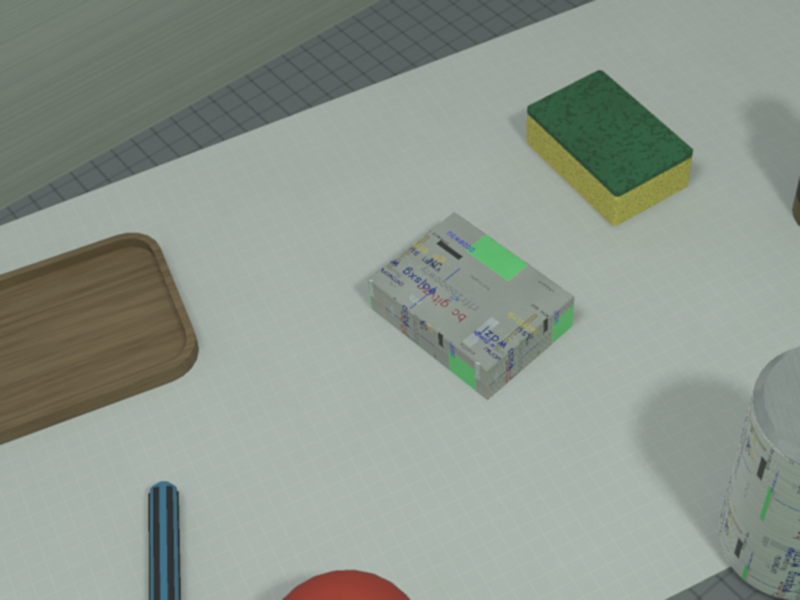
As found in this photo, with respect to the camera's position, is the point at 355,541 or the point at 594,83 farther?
the point at 594,83

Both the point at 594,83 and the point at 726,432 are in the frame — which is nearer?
the point at 726,432

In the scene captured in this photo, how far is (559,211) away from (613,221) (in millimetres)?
34

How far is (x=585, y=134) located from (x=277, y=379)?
0.768 feet

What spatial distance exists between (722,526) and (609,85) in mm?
297

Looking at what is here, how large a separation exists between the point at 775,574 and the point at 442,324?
0.696 ft

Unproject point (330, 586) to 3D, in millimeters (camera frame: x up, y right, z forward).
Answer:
(-124, -30, 573)

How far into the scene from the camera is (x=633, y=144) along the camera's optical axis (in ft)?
2.54

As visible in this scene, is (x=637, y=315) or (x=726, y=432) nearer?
(x=726, y=432)

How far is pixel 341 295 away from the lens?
0.76 m

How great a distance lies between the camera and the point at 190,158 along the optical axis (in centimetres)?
83.6

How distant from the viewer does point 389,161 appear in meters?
0.82

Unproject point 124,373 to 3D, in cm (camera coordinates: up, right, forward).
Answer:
(-4.1, -15.2, 73.0)

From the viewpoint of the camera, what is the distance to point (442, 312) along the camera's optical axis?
711 mm

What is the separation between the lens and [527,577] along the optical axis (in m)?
0.64

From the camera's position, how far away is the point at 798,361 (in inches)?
22.18

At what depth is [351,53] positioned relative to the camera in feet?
2.92
